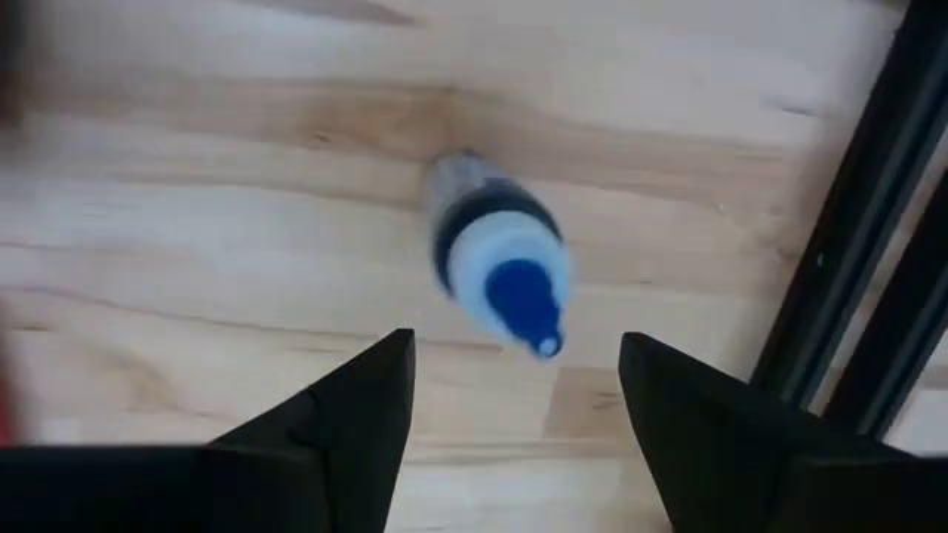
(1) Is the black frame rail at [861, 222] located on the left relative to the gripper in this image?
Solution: no
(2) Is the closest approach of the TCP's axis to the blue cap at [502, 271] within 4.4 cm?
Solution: yes
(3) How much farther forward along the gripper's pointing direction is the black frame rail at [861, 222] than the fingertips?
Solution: 11.5 cm
